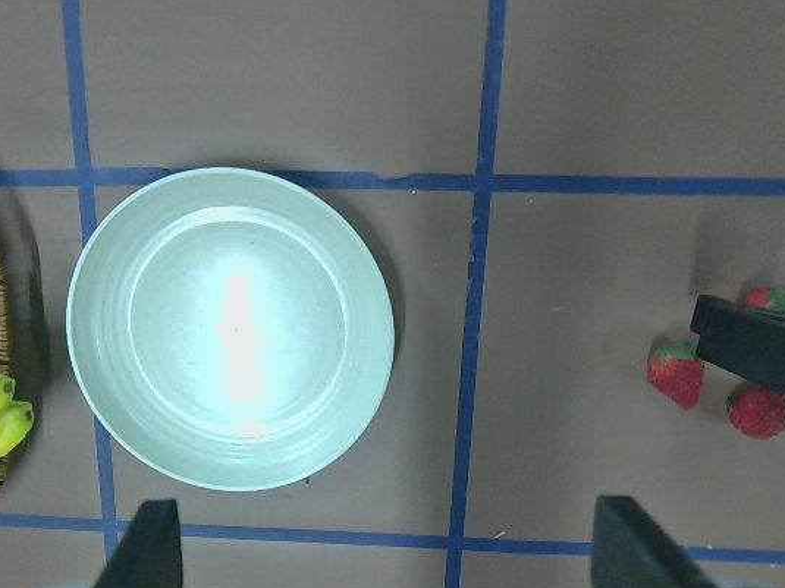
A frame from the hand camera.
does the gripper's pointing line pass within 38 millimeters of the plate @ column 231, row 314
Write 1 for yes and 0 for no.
0
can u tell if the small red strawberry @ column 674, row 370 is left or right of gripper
right
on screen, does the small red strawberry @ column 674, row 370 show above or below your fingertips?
above
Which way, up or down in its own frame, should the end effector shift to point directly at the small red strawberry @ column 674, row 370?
down
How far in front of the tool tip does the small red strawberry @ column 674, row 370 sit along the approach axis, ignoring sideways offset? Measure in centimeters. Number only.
24.2
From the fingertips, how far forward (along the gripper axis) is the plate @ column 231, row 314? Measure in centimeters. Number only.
27.1
